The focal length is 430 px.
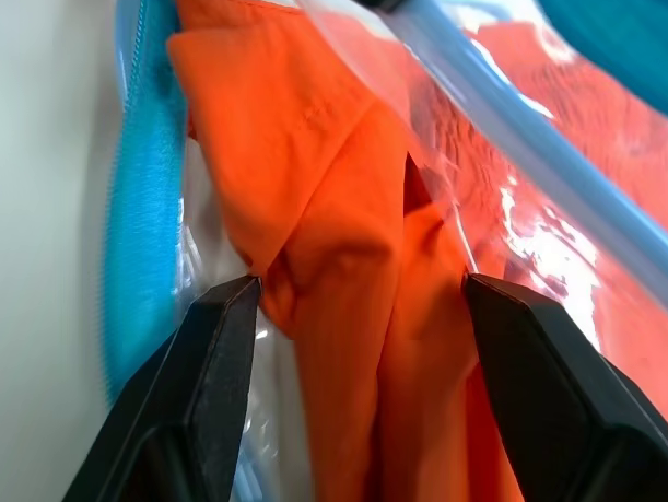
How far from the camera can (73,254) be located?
10.0cm

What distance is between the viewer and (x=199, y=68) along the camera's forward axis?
9.8cm

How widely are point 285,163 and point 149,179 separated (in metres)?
0.03

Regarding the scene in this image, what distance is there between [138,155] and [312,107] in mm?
42

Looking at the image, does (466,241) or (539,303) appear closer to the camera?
(539,303)

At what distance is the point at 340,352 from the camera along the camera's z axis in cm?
9.0

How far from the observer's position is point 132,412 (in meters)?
0.06

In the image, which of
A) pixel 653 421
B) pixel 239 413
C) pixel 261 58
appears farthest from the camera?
pixel 261 58

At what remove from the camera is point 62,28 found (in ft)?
0.40

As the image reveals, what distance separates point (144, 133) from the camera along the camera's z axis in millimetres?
99

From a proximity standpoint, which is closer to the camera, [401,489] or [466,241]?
[401,489]

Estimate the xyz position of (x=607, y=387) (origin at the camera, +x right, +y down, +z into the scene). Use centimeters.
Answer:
(4.0, 2.0, 6.2)

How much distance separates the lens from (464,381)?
3.64 inches

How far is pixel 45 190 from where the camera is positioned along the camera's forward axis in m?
0.10

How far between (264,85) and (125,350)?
6.7cm

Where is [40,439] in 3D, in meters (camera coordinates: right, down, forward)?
(-0.059, 0.038, 0.085)

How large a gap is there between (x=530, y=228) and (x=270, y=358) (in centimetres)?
7.5

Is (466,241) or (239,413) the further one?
(466,241)

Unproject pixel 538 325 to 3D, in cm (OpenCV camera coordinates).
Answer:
(3.4, 1.2, 7.2)

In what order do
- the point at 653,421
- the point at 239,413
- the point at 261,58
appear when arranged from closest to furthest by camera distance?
the point at 653,421
the point at 239,413
the point at 261,58

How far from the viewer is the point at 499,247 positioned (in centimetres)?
11.3

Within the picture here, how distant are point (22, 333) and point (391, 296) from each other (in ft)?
0.26

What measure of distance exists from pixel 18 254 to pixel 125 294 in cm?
3.1
